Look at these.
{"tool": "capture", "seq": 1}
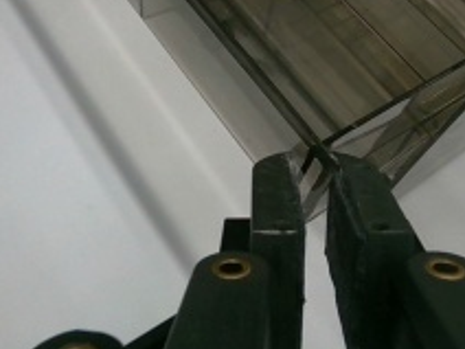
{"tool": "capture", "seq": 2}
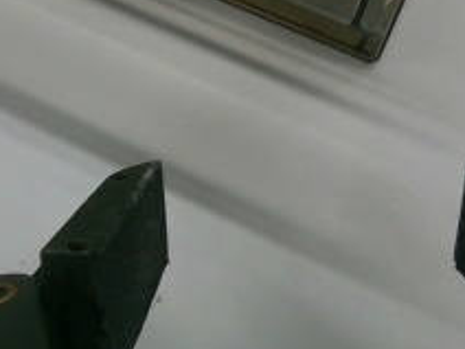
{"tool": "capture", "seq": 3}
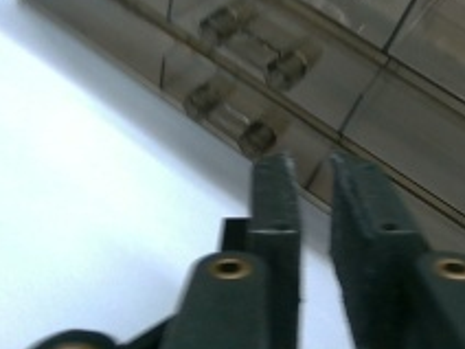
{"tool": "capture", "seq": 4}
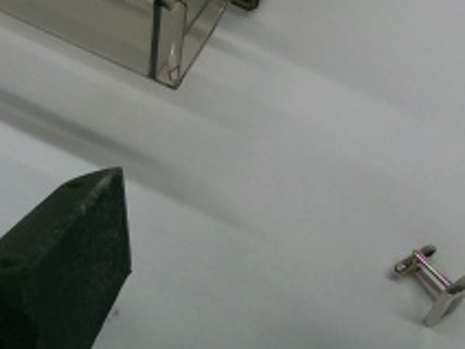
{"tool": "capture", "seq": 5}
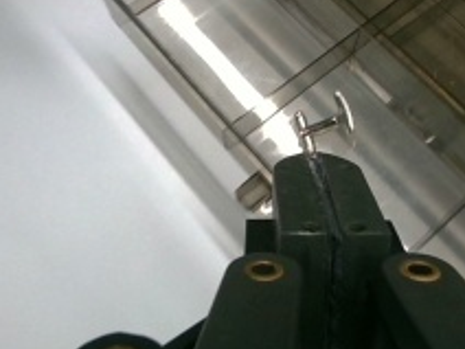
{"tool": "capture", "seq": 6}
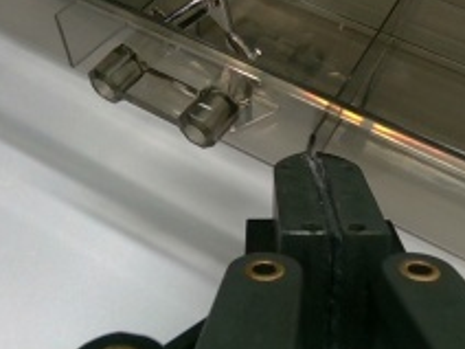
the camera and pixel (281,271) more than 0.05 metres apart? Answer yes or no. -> Yes
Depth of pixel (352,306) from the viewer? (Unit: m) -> I'd say 0.077 metres.
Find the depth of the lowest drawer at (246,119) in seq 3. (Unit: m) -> Looks like 0.177 metres.
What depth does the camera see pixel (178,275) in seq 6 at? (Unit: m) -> Pixel (178,275) in seq 6 sits about 0.136 metres away.
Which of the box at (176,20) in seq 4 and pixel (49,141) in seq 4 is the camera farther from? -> Farther: pixel (49,141) in seq 4
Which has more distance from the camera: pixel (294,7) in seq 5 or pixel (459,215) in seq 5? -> It would be pixel (294,7) in seq 5.
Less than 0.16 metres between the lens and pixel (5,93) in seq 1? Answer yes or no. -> No
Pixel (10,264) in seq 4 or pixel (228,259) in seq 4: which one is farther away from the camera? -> Pixel (228,259) in seq 4 is further away.
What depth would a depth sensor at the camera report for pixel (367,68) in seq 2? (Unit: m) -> Somewhere near 0.203 metres.
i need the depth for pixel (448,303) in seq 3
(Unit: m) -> About 0.061 metres.
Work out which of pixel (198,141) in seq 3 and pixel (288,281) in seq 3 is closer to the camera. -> Pixel (288,281) in seq 3, I think.
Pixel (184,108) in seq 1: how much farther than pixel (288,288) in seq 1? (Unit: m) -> 0.143 metres, approximately.
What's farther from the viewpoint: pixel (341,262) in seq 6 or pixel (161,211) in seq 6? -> The more distant is pixel (161,211) in seq 6.
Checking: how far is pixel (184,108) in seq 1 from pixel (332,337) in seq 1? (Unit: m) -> About 0.116 metres.
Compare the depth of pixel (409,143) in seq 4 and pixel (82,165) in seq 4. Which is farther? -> Looks like pixel (409,143) in seq 4.
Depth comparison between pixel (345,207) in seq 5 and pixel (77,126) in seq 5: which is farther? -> Probably pixel (77,126) in seq 5.
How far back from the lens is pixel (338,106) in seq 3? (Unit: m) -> The depth is 0.153 metres.
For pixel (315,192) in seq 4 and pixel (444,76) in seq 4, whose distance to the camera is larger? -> Pixel (444,76) in seq 4 is the more distant one.
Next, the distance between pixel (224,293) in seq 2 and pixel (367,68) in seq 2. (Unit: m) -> Roughly 0.121 metres in a straight line.
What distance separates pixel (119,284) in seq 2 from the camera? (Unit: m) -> Close to 0.075 metres.
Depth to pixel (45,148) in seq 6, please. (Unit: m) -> It's about 0.161 metres away.
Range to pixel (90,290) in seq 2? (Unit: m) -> Somewhere near 0.067 metres.
